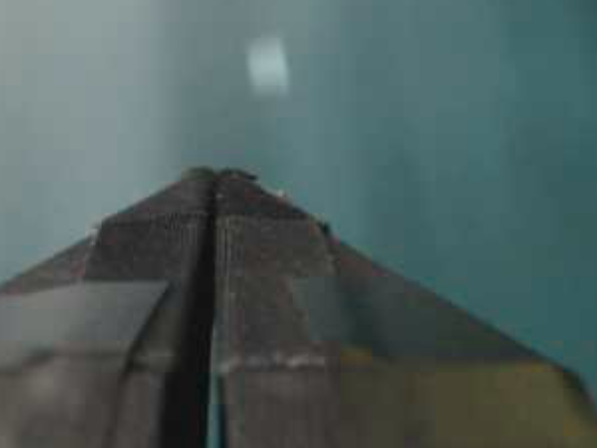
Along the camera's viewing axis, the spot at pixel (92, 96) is 41.3 cm out.
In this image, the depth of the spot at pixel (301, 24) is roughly 42.0 cm.
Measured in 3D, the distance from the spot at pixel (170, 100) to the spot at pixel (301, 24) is 5.0 cm.
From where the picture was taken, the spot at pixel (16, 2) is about 43.3 cm away.
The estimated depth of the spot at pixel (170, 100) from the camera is 41.0 cm.
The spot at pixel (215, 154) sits 39.9 cm from the camera.
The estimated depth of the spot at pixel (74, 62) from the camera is 42.0 cm.
